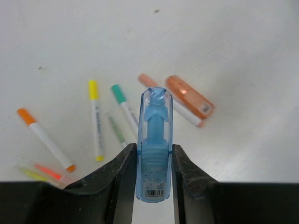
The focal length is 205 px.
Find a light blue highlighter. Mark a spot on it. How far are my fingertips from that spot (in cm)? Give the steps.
Where the fingertips would meet: pixel (154, 149), depth ≈ 14.9 cm
Light blue highlighter: pixel (154, 148), depth ≈ 13.9 cm
Ahead = object depth - fingertip depth = 13.9 - 14.9 = -1.0 cm
Right of the fingertips ≈ 0.0 cm
Down from the fingertips ≈ -0.2 cm
Straight-line distance = √(ahead² + right² + down²) = √((-1.0)² + 0.0² + (-0.2)²) = 1.0 cm
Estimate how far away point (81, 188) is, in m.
0.069
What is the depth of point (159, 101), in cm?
13.7
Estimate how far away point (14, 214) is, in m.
0.032
